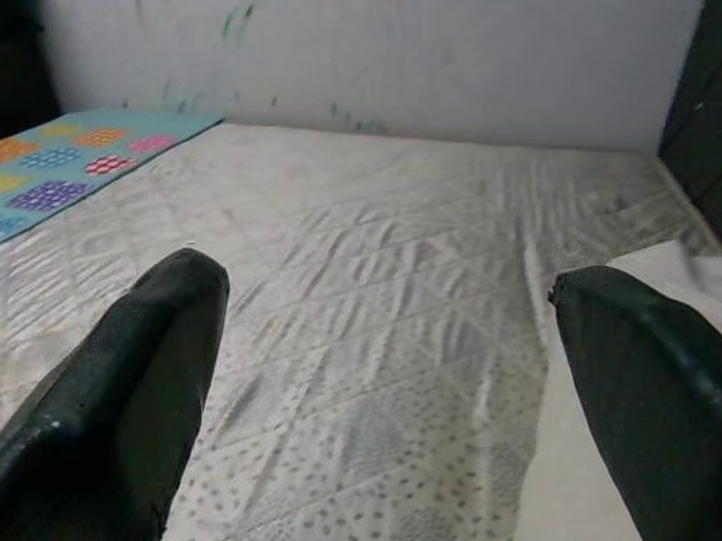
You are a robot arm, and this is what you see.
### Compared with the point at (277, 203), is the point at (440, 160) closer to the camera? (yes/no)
No.

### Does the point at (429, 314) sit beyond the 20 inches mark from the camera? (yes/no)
Yes.

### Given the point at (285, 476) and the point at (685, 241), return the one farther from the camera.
The point at (685, 241).

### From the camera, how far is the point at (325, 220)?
37.0 inches.

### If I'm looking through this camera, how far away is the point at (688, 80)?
41.6 inches.

